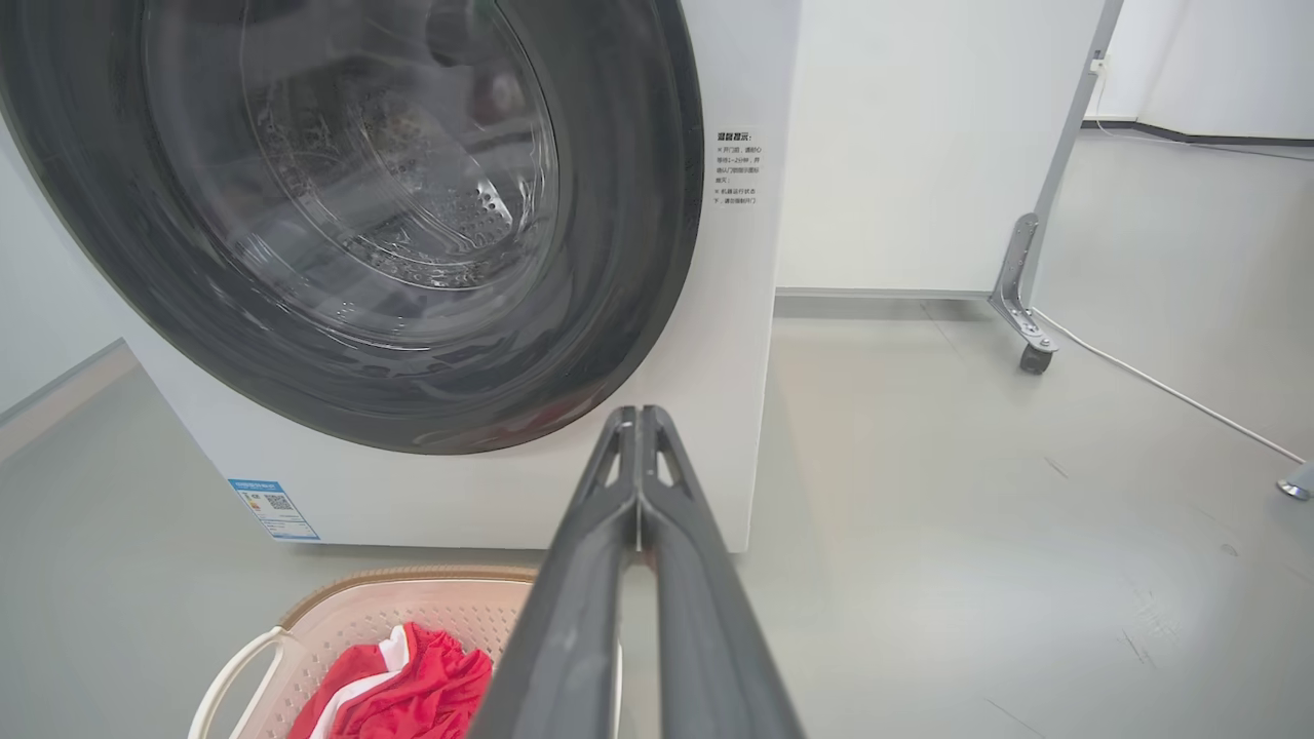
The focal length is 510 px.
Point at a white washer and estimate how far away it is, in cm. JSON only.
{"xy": [417, 203], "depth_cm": 43.6}
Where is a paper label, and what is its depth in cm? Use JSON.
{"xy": [736, 155], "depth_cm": 35.3}
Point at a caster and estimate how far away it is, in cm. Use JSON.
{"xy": [1038, 357], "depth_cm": 91.8}
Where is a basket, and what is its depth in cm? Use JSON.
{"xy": [463, 601], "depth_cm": 47.3}
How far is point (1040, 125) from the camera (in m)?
0.851
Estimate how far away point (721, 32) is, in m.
0.312
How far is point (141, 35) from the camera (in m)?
0.324
